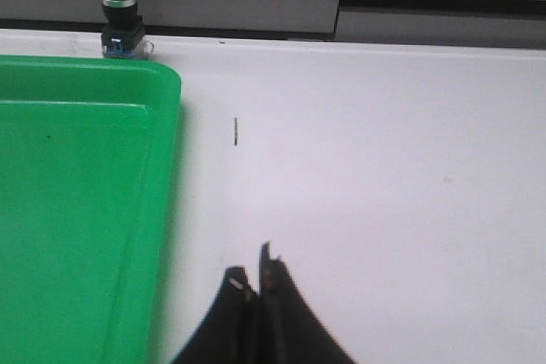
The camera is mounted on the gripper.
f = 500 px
The side-to-side move that centers the gripper on the green button at (119, 15) is 11.0cm to the left.
Measured at the fingertips, my distance to the green tray at (37, 219) is 21.7cm.
The green button at (119, 15) lies ahead of the gripper tips, along the gripper axis, by 33.0cm.
